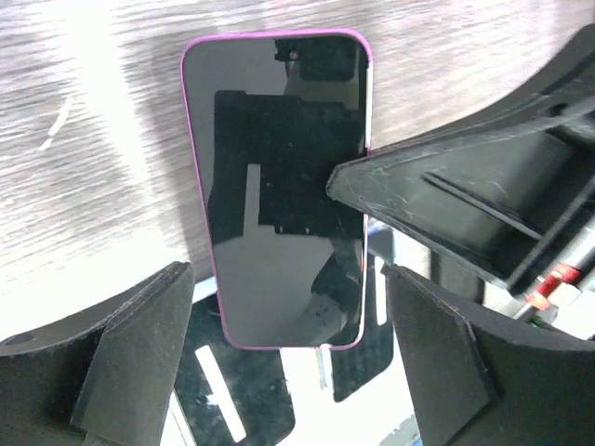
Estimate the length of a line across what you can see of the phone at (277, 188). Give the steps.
Actual span: about 14.1 cm
Opposite edges: (275, 31), (279, 346)
Span in the image = sqrt((279 - 275)^2 + (346 - 31)^2) = 315 px
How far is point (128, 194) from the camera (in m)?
0.17
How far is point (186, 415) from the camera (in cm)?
20.8
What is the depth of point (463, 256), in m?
0.14
